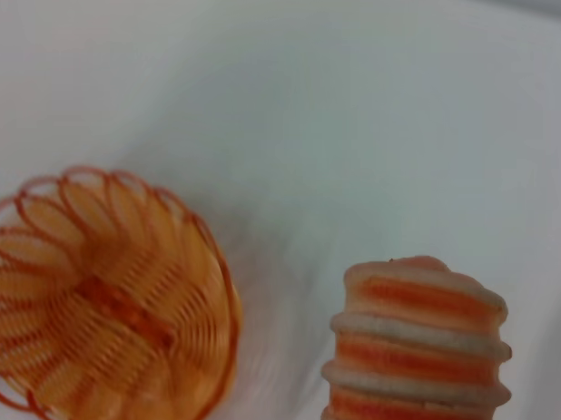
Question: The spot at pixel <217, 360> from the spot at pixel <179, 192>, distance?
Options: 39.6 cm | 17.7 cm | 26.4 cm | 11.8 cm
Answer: 11.8 cm

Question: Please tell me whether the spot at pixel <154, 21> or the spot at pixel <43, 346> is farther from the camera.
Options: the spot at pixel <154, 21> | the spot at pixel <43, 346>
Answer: the spot at pixel <154, 21>

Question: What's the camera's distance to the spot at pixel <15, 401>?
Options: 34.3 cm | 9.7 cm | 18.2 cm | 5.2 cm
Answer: 34.3 cm

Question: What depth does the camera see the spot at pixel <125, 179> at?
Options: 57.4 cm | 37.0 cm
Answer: 37.0 cm

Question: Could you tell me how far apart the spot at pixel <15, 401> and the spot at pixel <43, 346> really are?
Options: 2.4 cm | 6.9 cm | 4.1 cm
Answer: 4.1 cm

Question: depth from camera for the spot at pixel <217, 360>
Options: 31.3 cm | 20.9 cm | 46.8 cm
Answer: 31.3 cm

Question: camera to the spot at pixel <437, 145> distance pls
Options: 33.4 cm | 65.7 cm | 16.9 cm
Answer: 33.4 cm

